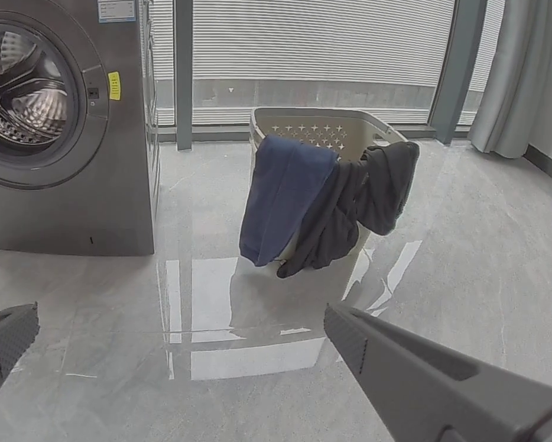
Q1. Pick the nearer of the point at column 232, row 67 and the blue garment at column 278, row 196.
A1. the blue garment at column 278, row 196

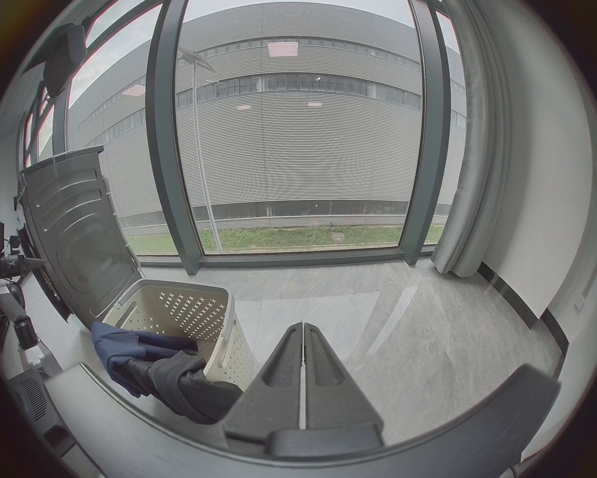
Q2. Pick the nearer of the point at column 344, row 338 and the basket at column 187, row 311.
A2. the basket at column 187, row 311

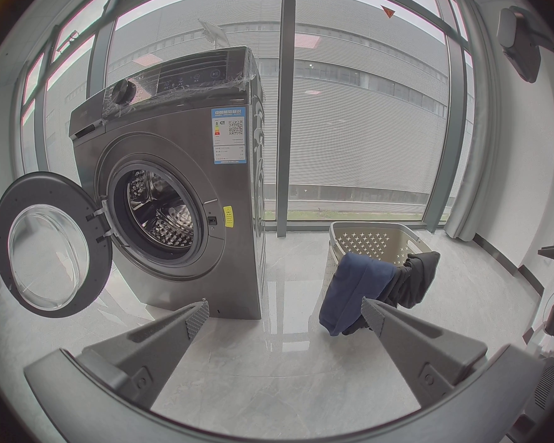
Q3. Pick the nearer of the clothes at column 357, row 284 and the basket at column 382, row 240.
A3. the clothes

